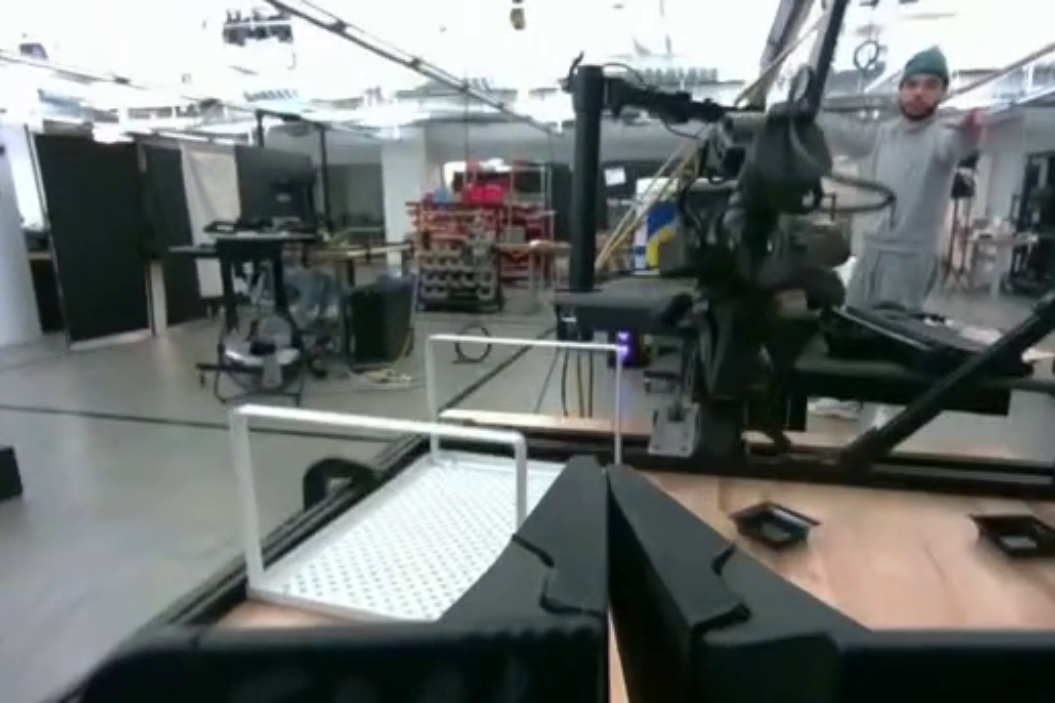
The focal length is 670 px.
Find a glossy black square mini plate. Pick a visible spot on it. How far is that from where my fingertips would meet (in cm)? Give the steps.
Where the fingertips would meet: pixel (612, 491), depth: about 11.0 cm
Glossy black square mini plate: pixel (771, 523), depth: about 49.6 cm
Forward = object depth - fingertip depth = 49.6 - 11.0 = 38.6 cm
Right of the fingertips: about 15.5 cm
Down from the fingertips: about 9.2 cm
Straight-line distance = sqrt(forward^2 + right^2 + down^2) = sqrt(38.6^2 + 15.5^2 + 9.2^2) = 42.6 cm
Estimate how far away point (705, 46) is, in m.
3.86
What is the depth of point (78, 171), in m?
3.67
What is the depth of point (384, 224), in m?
4.54
